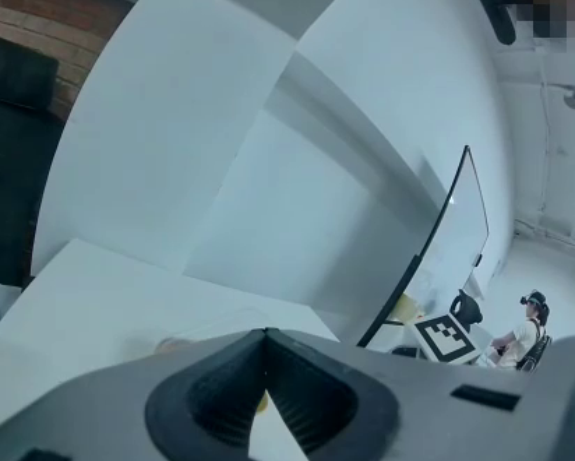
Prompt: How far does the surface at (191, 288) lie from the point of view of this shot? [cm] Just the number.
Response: 49.7

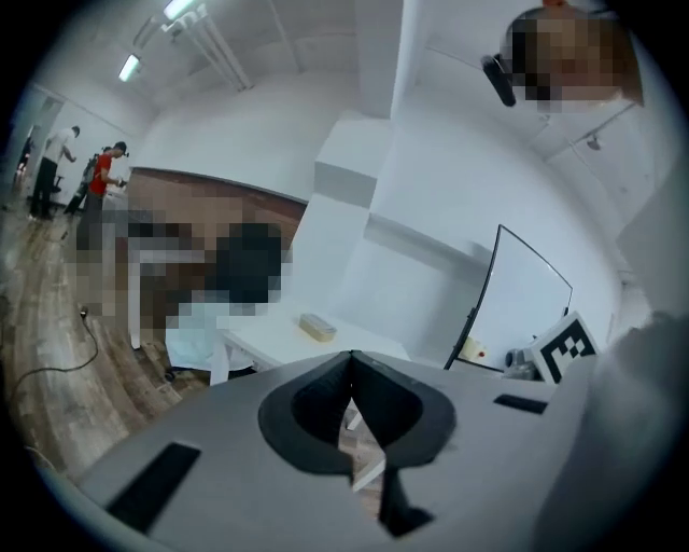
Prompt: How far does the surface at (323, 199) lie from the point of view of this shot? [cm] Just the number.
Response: 102.1

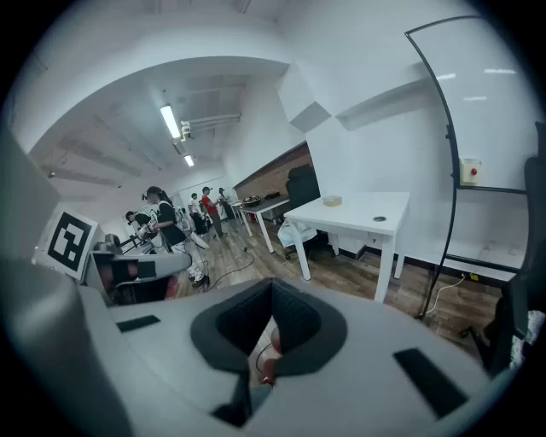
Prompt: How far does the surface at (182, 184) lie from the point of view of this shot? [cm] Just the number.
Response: 489.4

